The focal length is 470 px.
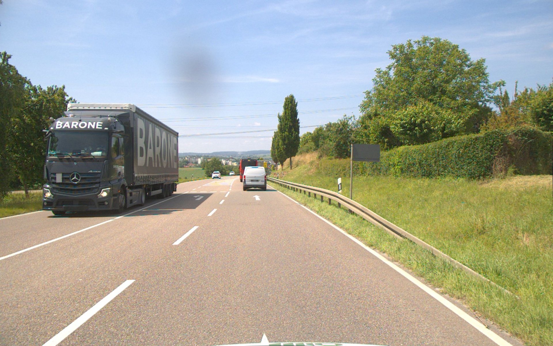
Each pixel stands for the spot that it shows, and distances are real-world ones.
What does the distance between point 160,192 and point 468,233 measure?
18.8 metres

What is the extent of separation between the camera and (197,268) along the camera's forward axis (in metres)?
7.38

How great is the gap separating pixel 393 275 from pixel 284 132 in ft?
201

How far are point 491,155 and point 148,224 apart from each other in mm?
11375

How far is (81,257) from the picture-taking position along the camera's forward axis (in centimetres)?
824

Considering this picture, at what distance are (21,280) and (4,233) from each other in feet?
20.6

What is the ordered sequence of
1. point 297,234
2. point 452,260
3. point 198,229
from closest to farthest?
1. point 452,260
2. point 297,234
3. point 198,229

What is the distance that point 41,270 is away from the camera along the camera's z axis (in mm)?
7267

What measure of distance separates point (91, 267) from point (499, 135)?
13521 millimetres

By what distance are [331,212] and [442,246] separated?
24.3 ft

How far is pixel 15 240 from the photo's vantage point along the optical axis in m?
10.5

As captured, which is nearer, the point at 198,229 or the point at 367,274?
the point at 367,274

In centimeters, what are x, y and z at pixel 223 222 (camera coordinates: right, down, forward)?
(-173, 150, 1398)

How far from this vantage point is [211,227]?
12.6m

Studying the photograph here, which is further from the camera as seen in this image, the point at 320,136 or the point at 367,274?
the point at 320,136

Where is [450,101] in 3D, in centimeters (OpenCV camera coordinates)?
(1441, -555, 3951)

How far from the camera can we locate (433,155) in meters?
19.2

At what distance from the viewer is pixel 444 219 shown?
11.2 metres

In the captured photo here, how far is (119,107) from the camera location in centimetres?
1923

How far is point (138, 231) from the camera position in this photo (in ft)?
38.9

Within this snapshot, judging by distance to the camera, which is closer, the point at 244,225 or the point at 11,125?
the point at 244,225

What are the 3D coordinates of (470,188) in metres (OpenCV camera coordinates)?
(5.78, 0.53, 14.16)

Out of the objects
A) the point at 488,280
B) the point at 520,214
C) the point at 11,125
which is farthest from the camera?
the point at 11,125
